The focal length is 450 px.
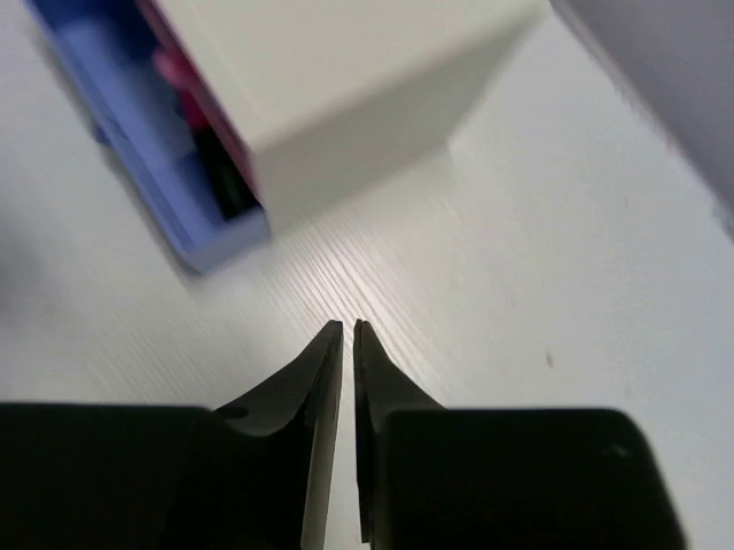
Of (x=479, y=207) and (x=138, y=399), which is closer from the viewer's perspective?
(x=138, y=399)

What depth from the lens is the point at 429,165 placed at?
379 mm

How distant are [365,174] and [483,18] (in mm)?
131

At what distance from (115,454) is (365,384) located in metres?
0.063

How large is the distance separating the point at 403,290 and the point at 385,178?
92 mm

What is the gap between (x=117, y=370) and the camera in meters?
0.315

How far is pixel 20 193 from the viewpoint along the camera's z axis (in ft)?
1.065

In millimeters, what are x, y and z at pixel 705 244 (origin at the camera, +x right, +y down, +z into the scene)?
(313, -34, 411)

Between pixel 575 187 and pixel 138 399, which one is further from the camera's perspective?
pixel 575 187

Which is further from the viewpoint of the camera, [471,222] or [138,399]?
[471,222]

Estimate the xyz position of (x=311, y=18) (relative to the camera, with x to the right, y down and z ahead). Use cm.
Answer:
(-2.6, -12.2, 20.6)

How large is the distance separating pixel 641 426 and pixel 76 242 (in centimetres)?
46.9

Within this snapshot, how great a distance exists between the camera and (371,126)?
0.240 m

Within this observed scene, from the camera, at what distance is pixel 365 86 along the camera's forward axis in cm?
20.4

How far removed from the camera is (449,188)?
0.379 m

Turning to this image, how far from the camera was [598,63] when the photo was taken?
427 mm

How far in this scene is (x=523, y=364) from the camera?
363 mm

